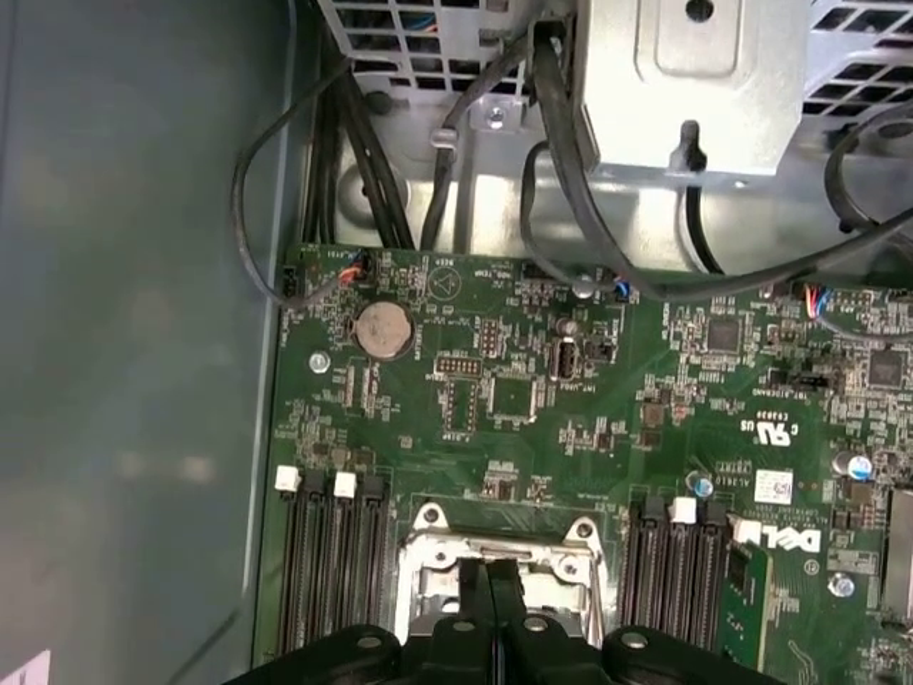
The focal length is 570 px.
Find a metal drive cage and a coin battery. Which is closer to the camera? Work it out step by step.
Metal drive cage: pixel (685, 86), depth ≈ 12.4 cm
Coin battery: pixel (383, 333), depth ≈ 20.4 cm
Depths: 12.4 < 20.4
Answer: metal drive cage
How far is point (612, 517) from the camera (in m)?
0.205
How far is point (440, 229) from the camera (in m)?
0.224
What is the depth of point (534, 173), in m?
0.211
